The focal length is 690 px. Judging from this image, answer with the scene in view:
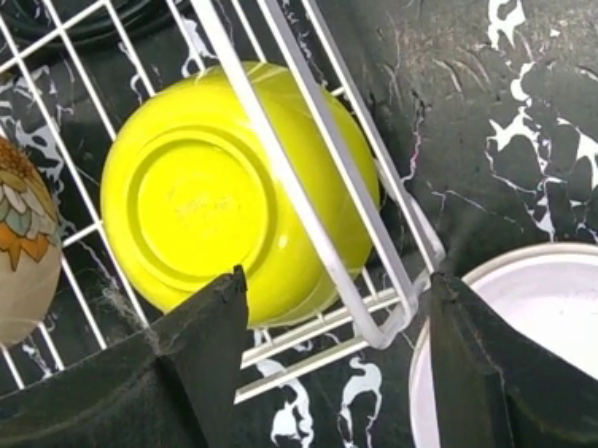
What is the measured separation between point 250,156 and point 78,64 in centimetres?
16.3

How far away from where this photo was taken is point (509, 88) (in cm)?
29.7

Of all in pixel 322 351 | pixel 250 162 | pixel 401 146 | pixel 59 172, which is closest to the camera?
pixel 250 162

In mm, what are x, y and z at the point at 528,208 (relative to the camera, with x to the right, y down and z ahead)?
(104, -7, 302)

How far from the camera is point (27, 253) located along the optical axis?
0.31m

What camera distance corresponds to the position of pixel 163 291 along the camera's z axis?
0.26 metres

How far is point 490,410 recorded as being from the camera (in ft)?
0.25

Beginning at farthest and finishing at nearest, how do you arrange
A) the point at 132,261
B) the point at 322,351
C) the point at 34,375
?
the point at 34,375
the point at 322,351
the point at 132,261

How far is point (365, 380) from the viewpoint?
1.114 feet

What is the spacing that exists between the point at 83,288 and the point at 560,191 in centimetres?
25.3

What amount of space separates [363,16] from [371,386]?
17.8 centimetres

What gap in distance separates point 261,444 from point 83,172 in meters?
0.17

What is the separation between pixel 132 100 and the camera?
0.36 metres

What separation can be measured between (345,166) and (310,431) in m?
0.17

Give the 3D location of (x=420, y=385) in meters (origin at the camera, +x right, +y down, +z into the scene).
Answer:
(0.045, 0.059, 0.251)

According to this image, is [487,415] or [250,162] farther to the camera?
[250,162]

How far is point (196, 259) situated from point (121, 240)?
0.03 m

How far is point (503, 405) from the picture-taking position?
0.07 meters

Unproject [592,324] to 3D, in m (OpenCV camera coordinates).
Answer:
(0.112, 0.038, 0.252)

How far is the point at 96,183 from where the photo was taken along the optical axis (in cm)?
37.4

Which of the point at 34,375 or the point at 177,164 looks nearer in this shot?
the point at 177,164

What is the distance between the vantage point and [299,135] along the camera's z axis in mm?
243

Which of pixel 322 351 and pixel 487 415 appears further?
pixel 322 351
